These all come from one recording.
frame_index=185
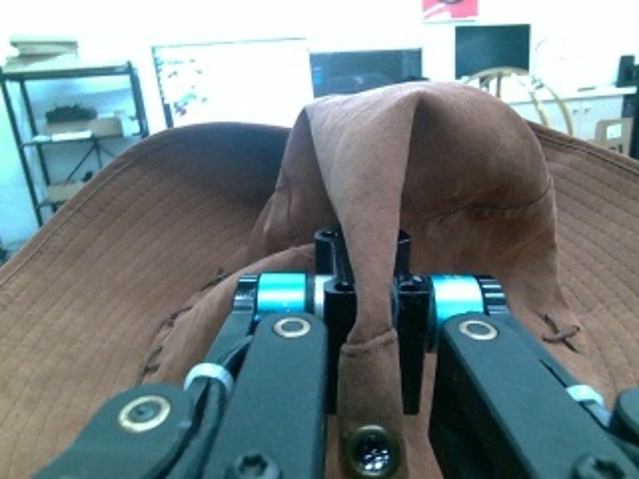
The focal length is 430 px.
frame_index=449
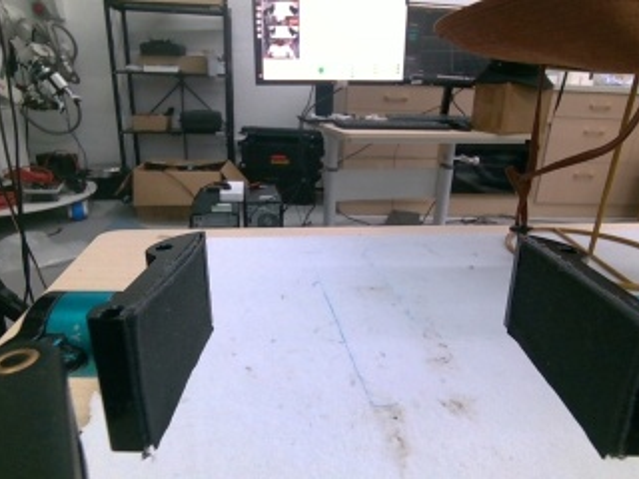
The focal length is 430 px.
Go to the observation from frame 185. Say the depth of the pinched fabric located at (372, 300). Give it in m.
0.08 m
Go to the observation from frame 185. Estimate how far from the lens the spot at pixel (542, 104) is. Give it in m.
3.05 m
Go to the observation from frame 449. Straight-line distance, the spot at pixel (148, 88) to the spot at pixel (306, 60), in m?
1.71 m
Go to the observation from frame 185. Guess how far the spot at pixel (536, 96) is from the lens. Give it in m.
3.03 m
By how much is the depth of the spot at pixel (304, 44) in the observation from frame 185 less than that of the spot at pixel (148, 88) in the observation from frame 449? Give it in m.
1.16 m
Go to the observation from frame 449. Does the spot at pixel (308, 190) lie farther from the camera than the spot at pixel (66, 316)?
Yes
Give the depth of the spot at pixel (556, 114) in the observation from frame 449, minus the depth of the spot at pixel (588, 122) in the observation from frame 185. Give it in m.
-0.58 m
